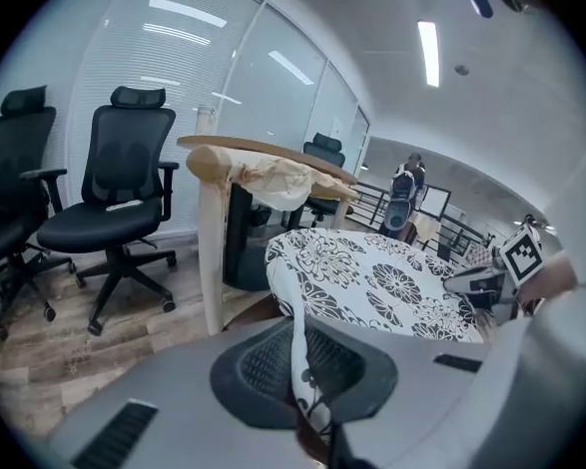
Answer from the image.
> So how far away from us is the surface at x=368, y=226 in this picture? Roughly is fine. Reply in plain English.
The surface at x=368, y=226 appears at a camera distance of 3.30 m.
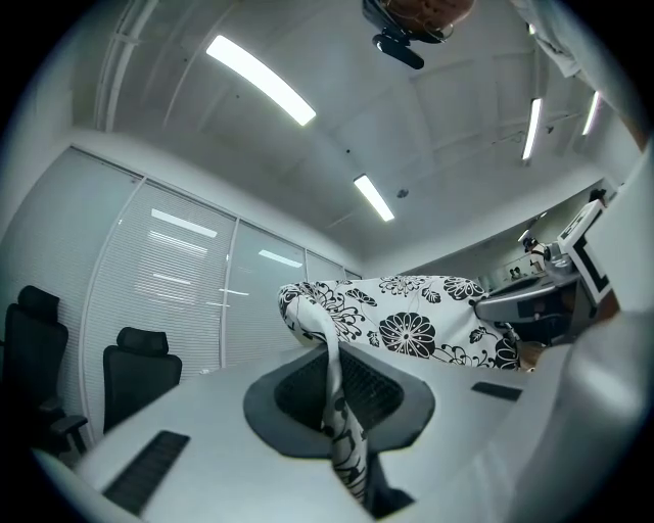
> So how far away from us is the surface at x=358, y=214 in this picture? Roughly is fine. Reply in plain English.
The surface at x=358, y=214 appears at a camera distance of 3.46 m.
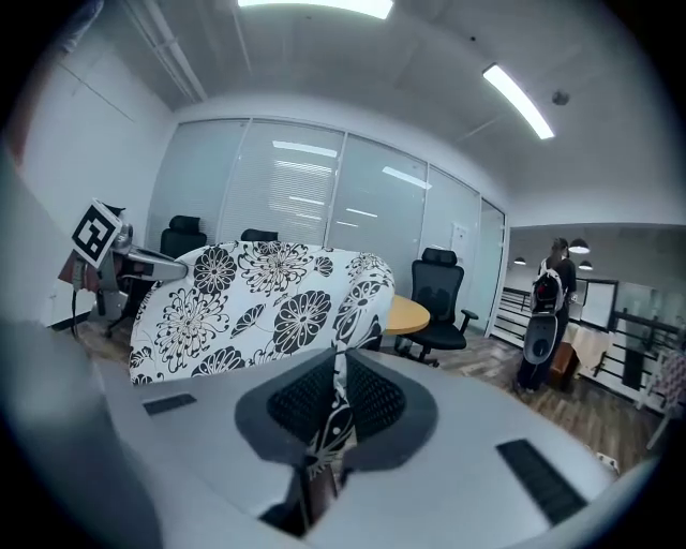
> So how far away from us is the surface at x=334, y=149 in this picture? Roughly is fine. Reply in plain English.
The surface at x=334, y=149 appears at a camera distance of 1.33 m.
